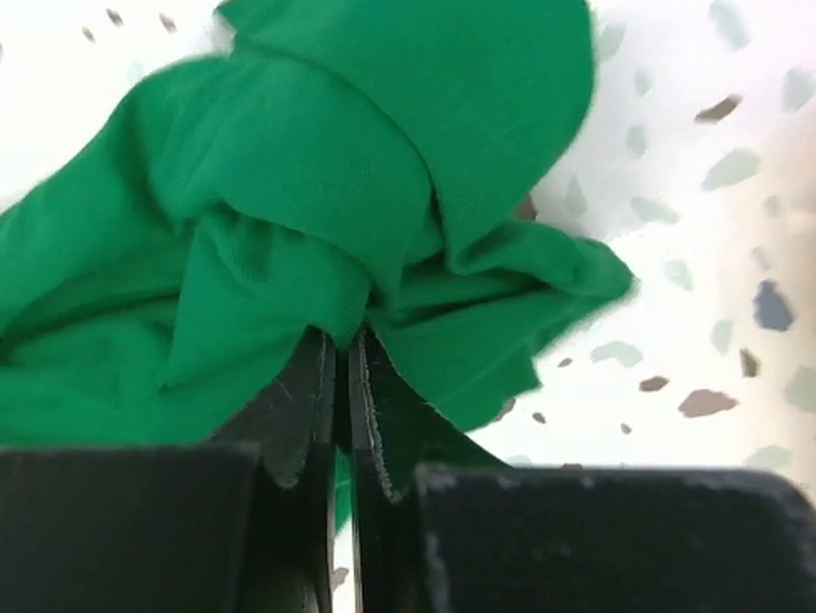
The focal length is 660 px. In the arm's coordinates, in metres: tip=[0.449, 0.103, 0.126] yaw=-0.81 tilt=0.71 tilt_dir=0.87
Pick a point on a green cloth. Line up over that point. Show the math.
Green cloth: at (329, 174)
Going straight down, the gripper lands at: (370, 258)
Gap right in the picture ≈ -0.005 m
Gap up in the picture ≈ 0.035 m
Picture right, in the arm's axes = (cos(yaw), sin(yaw)) = (cos(-0.81), sin(-0.81)) = (0.689, -0.724)
Picture up, in the arm's axes = (-sin(yaw), cos(yaw)) = (0.724, 0.689)
Move = gap right · picture right + gap up · picture up = -0.005 · (0.689, -0.724) + 0.035 · (0.724, 0.689) = (0.022, 0.028) m
Target = tip + move = (0.449, 0.103) + (0.022, 0.028) = (0.471, 0.131) m
Length of the move = √(0.022² + 0.028²) = 0.036 m
Lined up before moving (within 0.02 m)? 0.036 ≥ 0.02, so no
